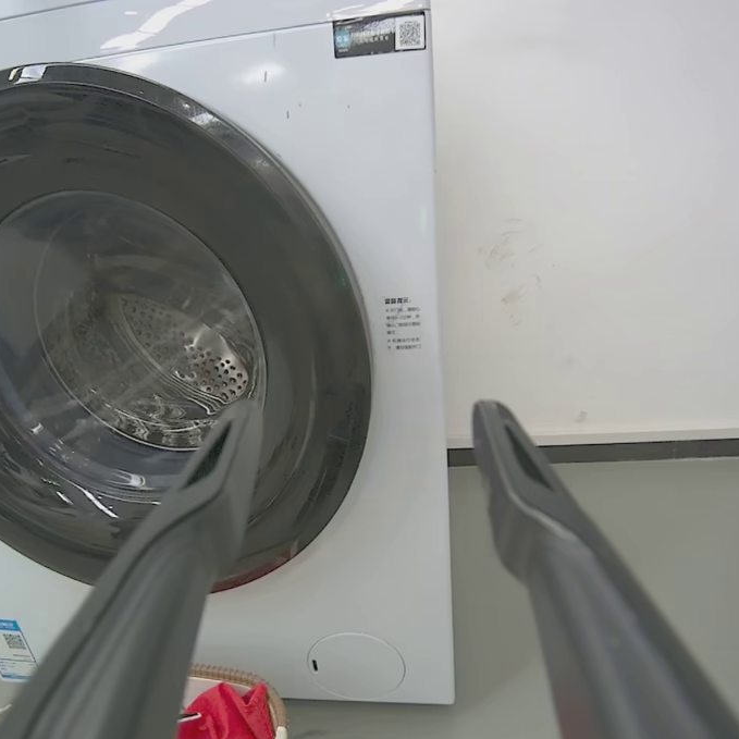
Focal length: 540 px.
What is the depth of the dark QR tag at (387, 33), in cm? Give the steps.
Actual size: about 6.6 cm
Opposite edges: (334, 39), (426, 30)
Size in the image = sqrt((426 - 334)^2 + (39 - 30)^2) = 92 px
Depth = focal length * actual size / size in the image = 540 * 6.6 / 92 = 38.7 cm
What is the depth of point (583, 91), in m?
0.891
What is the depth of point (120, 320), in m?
0.550
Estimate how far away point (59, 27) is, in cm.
40.8
